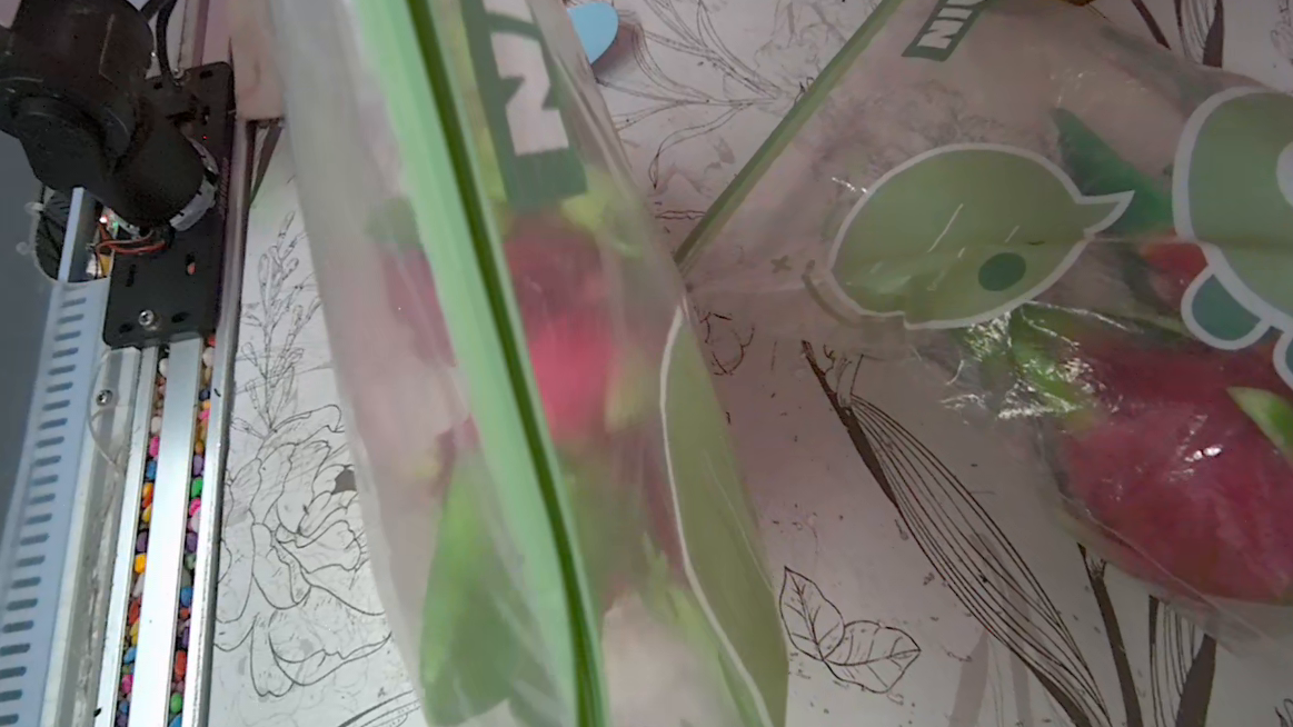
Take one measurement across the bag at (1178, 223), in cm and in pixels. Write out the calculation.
True size: about 17.3 cm
Edges: (1031, 459), (1263, 89)
Size in pixels = sqrt((1263 - 1031)^2 + (459 - 89)^2) = 437 px
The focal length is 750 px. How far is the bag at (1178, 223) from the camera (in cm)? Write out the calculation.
Distance = focal length * true size / size in pixels = 750 * 17.3 / 437 = 29.7 cm
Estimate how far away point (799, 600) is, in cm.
35.7
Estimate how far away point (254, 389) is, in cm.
44.6
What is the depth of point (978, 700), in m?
0.332
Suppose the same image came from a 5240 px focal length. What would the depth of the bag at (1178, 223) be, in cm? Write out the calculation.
Distance = focal length * true size / size in pixels = 5240 * 17.3 / 437 = 207.4 cm
